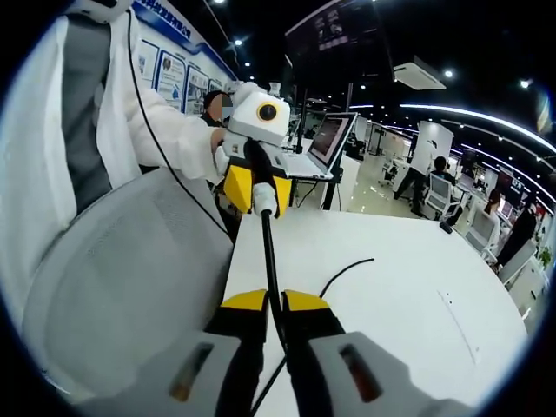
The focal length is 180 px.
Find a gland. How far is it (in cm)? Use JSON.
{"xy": [264, 201], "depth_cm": 15.3}
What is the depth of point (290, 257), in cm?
44.2
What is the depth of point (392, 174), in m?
3.464
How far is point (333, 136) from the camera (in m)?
0.628
